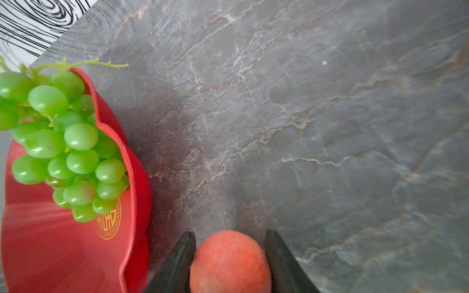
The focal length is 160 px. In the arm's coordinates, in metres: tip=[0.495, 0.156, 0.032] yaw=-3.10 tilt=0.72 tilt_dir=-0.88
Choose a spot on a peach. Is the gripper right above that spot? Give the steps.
Peach: pixel (229, 263)
Spot straight below the gripper: (230, 239)
Error right in the picture ≈ 0.009 m
Error up in the picture ≈ -0.001 m
Picture right, in the arm's axes = (cos(yaw), sin(yaw)) = (cos(-3.10), sin(-3.10)) = (-0.999, -0.042)
Picture up, in the arm's axes = (-sin(yaw), cos(yaw)) = (0.042, -0.999)
Move = error right × picture right + error up × picture up = 0.009 × (-0.999, -0.042) + (-0.001) × (0.042, -0.999) = (-0.009, 0.001) m
Target = tip + move = (0.495, 0.156) + (-0.009, 0.001) = (0.486, 0.157) m
Length of the move = √((-0.009)² + 0.001²) = 0.009 m
Lined up (within 0.02 m)? 0.009 < 0.02, so yes
